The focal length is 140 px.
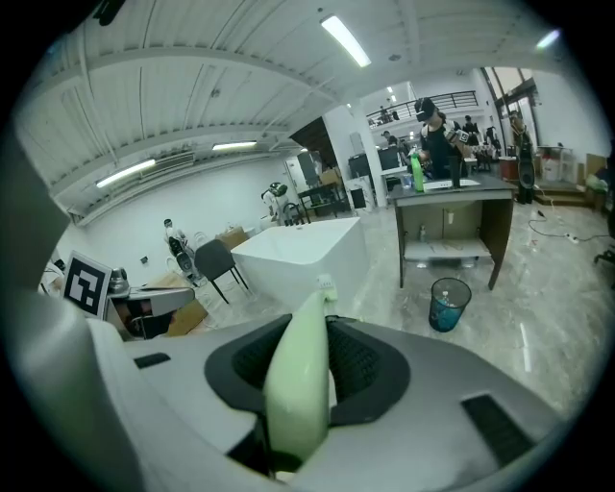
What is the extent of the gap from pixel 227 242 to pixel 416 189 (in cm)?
379.6

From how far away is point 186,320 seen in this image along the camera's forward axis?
4.516 ft

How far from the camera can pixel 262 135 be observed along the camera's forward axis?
314.4 centimetres

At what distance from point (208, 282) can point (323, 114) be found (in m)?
4.97

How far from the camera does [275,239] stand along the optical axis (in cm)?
156.7

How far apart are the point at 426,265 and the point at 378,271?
0.48m

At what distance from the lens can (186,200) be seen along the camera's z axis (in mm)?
3131

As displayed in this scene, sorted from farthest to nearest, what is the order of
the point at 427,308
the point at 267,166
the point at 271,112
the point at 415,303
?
the point at 267,166, the point at 271,112, the point at 415,303, the point at 427,308

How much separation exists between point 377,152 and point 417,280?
3.01 meters

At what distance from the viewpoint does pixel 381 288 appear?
1173mm

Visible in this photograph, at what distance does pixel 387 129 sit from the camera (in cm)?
527.2

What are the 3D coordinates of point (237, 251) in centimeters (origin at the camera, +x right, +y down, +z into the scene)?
(-85.7, 9.6, 166.8)

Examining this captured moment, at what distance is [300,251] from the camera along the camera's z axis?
1.04m

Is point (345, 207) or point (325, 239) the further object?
point (345, 207)

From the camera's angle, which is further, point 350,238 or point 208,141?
point 208,141

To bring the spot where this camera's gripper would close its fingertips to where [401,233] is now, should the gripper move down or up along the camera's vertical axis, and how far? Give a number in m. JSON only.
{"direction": "up", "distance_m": 0.128}

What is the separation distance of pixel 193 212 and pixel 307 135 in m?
4.16

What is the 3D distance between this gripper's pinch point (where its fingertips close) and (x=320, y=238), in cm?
103.0

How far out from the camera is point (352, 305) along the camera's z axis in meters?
1.13

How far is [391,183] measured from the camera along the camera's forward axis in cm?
306.0

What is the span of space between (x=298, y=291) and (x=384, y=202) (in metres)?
3.06

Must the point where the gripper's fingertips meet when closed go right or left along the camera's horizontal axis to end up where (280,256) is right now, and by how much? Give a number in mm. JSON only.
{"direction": "left", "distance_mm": 205}

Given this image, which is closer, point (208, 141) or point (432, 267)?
point (432, 267)

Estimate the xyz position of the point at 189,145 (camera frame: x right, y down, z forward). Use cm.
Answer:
(-271.8, -225.0, 239.7)

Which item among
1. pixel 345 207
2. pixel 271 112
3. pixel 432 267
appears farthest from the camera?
pixel 345 207

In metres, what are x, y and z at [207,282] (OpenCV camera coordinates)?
(-2.114, 0.830, 2.629)

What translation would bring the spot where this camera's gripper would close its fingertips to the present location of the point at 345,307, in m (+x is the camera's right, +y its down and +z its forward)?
(0.300, 0.456, 0.963)
